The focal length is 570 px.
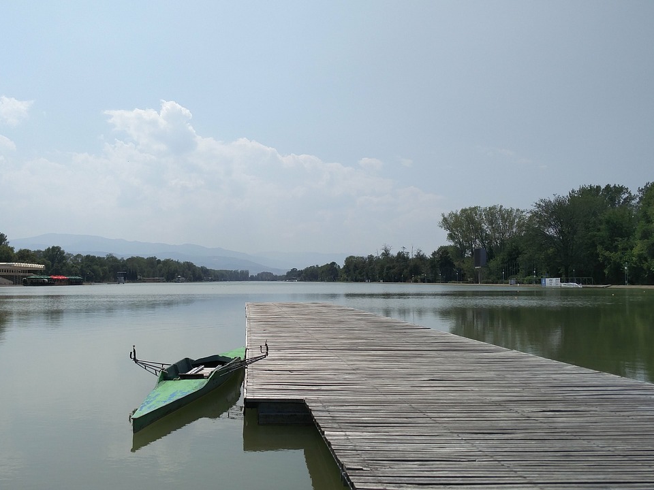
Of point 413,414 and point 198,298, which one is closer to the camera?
point 413,414

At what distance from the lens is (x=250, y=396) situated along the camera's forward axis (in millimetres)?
7759

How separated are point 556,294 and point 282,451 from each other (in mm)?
52175

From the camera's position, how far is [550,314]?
28.2 m

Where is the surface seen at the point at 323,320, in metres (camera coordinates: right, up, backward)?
(-0.13, -2.80, -21.02)

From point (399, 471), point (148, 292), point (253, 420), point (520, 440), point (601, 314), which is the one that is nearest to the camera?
point (399, 471)

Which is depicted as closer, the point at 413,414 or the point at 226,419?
the point at 413,414

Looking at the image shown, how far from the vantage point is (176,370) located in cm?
980

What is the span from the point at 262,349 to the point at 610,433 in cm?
760

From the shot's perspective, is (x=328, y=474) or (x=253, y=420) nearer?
(x=328, y=474)

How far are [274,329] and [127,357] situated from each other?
4.68m

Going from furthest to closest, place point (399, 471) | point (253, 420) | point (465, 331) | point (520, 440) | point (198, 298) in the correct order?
point (198, 298) → point (465, 331) → point (253, 420) → point (520, 440) → point (399, 471)

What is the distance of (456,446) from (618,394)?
12.4 feet

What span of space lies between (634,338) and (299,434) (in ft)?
47.8

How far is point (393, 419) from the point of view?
21.5 ft

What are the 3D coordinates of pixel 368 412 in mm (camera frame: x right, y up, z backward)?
(498, -2014, -6901)

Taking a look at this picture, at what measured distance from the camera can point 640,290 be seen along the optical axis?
208 feet

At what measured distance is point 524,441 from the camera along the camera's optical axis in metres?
5.77

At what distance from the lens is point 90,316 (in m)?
27.6

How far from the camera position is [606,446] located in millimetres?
5659

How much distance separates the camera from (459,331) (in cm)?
2047

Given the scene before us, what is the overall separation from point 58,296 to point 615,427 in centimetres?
5570

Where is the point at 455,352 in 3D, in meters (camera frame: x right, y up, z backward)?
(2.77, -2.33, -12.55)
